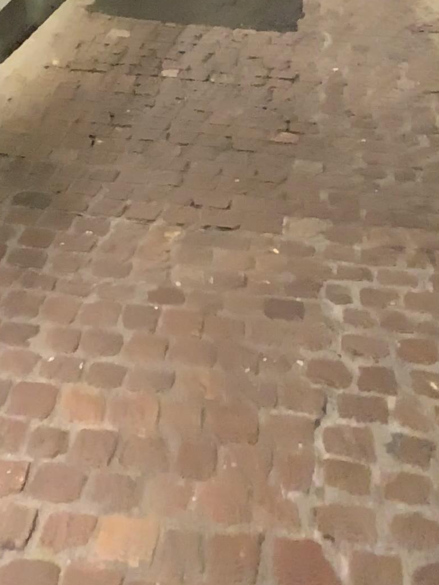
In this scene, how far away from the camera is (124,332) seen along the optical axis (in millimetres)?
1997

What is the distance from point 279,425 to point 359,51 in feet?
7.80

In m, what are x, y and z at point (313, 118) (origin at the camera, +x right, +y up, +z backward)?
(0.33, 0.62, -3.10)

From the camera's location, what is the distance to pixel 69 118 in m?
2.98

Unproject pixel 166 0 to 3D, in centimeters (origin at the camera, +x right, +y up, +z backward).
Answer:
(-25, 139, -413)

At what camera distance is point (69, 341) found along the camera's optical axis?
1.96 metres

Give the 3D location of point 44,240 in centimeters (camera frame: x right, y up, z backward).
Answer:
(-45, 14, -230)

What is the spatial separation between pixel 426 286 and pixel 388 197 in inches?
18.6

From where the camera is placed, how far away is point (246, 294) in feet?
7.09

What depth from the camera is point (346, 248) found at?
7.81 feet

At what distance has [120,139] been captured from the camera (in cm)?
286

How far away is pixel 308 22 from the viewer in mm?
4006

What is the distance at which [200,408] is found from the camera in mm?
1810

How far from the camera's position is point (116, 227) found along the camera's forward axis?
2383 millimetres

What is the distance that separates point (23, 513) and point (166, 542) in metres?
0.25
